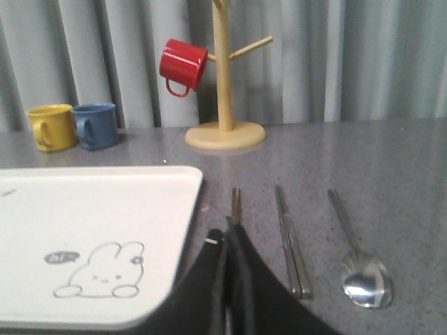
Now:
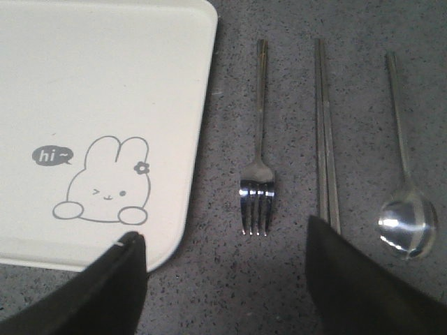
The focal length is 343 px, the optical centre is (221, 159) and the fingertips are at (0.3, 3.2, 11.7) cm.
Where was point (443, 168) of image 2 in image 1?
[387, 248]
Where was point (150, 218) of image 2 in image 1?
[141, 292]
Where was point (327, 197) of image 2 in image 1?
[295, 269]
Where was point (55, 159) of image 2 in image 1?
[64, 259]
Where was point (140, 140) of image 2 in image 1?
[137, 243]
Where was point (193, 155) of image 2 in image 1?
[181, 250]
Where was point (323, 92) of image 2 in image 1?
[284, 210]
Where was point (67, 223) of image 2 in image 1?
[65, 300]
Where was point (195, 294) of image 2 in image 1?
out of view
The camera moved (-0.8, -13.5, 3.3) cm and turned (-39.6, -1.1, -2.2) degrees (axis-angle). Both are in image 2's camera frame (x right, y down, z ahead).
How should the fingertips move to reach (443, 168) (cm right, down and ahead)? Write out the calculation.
Match in image 1: (387, 248)
Lens distortion: small
With the camera's turn undone = (387, 248) rotated by (39.6, 1.1, 2.2) degrees = (407, 6)
Disparity in y = 6 - 168 = -162 px
Pixels from centre = 6 - 159 = -153 px
Depth = (focal length * move down - pixels from centre * move ahead) / disparity = (343 * (-13.5) - (-153) * 3.3) / (-162) = (-4630.5 - (-504.9)) / (-162) = -4125.6 / (-162) = 25.5 cm
Right of the camera ≈ 16.3 cm
Down from the camera ≈ 0.7 cm
Offset = (right, down, depth) - fingertips = (16.3, 0.7, 25.5) - (0.3, 3.2, 11.7) = (16.0, -2.5, 13.8) cm
Would the fingertips close on that exact spot? no
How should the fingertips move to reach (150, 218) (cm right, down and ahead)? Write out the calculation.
Match in image 1: (141, 292)
Lens distortion: small
With the camera's turn undone = (141, 292) rotated by (39.6, 1.1, 2.2) degrees = (149, 42)
Disparity in y = 42 - 218 = -176 px
Pixels from centre = 42 - 159 = -117 px
Depth = (focal length * move down - pixels from centre * move ahead) / disparity = (343 * (-13.5) - (-117) * 3.3) / (-176) = (-4630.5 - (-386.1)) / (-176) = -4244.4 / (-176) = 24.1 cm
Right of the camera = (x - centre x) * depth / focal length = (150 - 221) * 24.1 / 343 = -5.0 cm
Down from the camera = (y - centre y) * depth / focal length = (218 - 159) * 24.1 / 343 = 4.1 cm
Offset = (right, down, depth) - fingertips = (-5.0, 4.1, 24.1) - (0.3, 3.2, 11.7) = (-5.3, 0.9, 12.4) cm
Would the fingertips close on that exact spot? no
